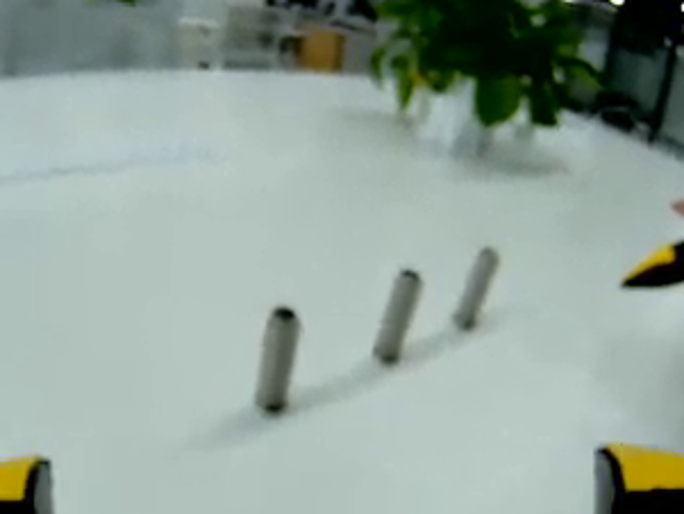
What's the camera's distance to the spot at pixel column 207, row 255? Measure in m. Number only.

0.344

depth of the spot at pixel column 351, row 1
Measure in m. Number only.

5.378

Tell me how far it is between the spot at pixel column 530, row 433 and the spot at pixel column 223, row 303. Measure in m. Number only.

0.199

